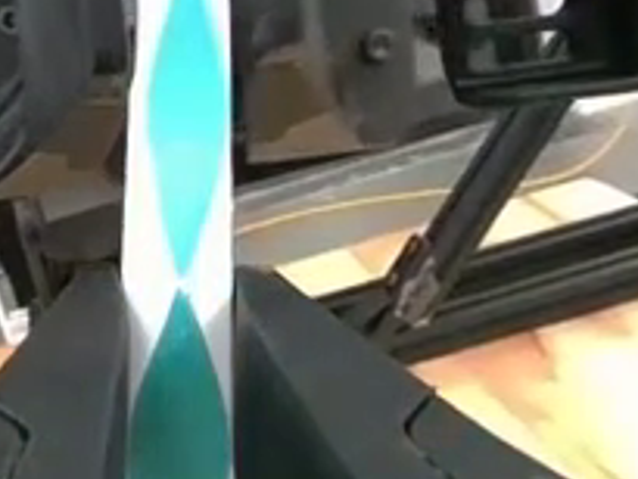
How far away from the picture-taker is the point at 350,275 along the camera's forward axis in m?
0.645

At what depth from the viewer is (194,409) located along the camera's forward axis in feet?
0.313

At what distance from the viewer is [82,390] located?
0.075 meters

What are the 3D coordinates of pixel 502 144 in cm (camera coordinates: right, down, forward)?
(9.1, -5.1, 55.8)

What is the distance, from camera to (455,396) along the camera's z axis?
530mm

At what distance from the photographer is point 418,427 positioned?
0.244 feet

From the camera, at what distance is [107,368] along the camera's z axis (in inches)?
3.11

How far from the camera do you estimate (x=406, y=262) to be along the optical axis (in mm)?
577

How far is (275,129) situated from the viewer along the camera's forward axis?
0.148m

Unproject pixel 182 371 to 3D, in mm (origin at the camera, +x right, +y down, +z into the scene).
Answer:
(-13, 12, 96)

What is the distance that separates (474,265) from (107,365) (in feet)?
1.810

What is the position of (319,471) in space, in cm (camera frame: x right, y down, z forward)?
(0.0, 1.6, 7.4)

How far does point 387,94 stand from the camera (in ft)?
0.507

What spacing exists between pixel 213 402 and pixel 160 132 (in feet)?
0.088
